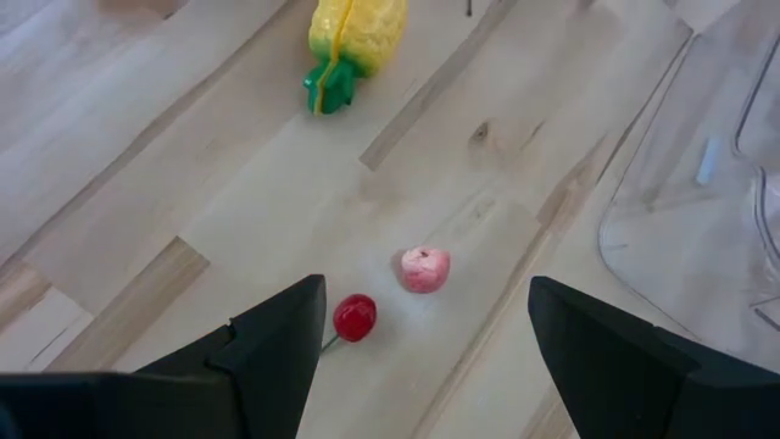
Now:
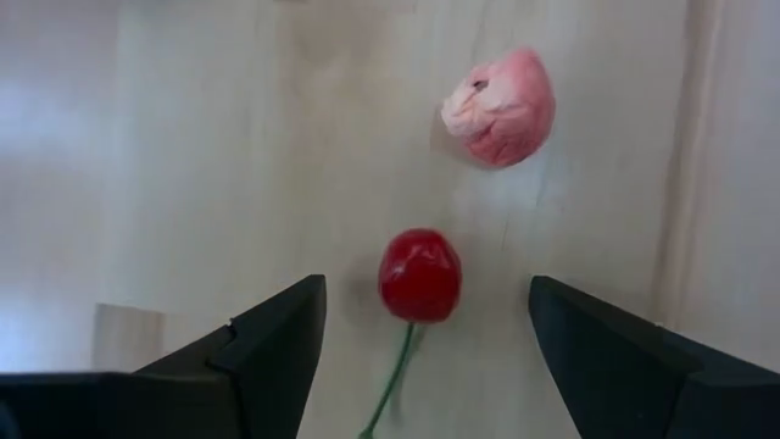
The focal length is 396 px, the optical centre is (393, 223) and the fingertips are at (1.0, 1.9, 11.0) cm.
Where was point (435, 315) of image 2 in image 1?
[354, 336]
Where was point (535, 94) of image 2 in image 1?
[441, 271]
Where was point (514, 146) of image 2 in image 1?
[422, 286]
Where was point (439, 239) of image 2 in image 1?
[373, 304]
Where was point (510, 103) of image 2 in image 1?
[430, 268]
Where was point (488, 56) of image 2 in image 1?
[432, 243]
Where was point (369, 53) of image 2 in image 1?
[387, 210]
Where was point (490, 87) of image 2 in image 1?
[427, 258]
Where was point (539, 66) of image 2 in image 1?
[448, 262]
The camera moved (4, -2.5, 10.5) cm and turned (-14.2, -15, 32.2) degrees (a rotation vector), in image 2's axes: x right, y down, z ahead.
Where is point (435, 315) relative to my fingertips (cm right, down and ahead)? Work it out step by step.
In image 1: (354, 336)
Lens distortion: small
With the camera's turn undone = (354, 336) rotated by (14.2, 15, -32.2) degrees = (492, 216)
Disparity in y = 216 - 315 = -99 px
Pixels from centre = 216 - 223 = -7 px
Depth = (focal length · move down - pixels from centre · move ahead) / disparity = (396 · (-2.5) - (-7) · 10.5) / (-99) = (-990 - (-73.5)) / (-99) = -916.5 / (-99) = 9.3 cm
Right of the camera = (x - centre x) · depth / focal length = (435 - 393) · 9.3 / 396 = 1.0 cm
Down from the camera = (y - centre y) · depth / focal length = (315 - 223) · 9.3 / 396 = 2.2 cm
From the fingertips = (right, down, depth) - fingertips = (1.0, 2.2, 9.3) - (1.0, 1.9, 11.0) = (0.0, 0.3, -1.7) cm
If I closed now, would that point be between the fingertips? yes
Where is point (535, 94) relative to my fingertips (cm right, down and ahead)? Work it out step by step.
In image 1: (441, 271)
Lens distortion: small, but there's too little parallax to triangulate reliably
Estimated depth ≈ 9.2 cm
Right of the camera = (x - centre x) · depth / focal length = (535 - 393) · 9.2 / 396 = 3.3 cm
Down from the camera = (y - centre y) · depth / focal length = (94 - 223) · 9.2 / 396 = -3.0 cm
From the fingertips = (right, down, depth) - fingertips = (3.3, -3.0, 9.2) - (1.0, 1.9, 11.0) = (2.3, -4.9, -1.8) cm
If I closed now, would that point be between the fingertips? no
